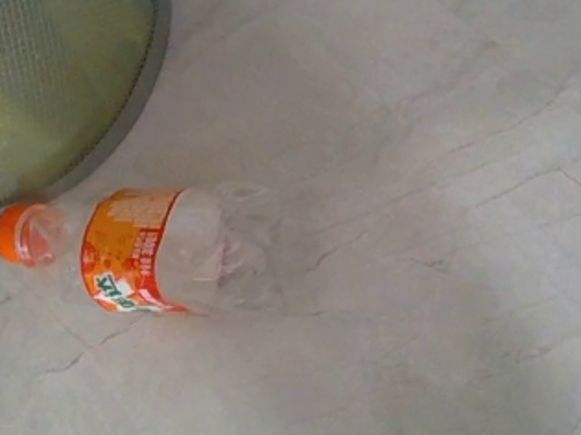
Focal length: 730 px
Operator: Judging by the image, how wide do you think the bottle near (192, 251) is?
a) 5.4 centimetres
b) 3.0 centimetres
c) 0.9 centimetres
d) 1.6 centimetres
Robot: a
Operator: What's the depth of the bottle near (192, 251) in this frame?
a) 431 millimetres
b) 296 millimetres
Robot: b
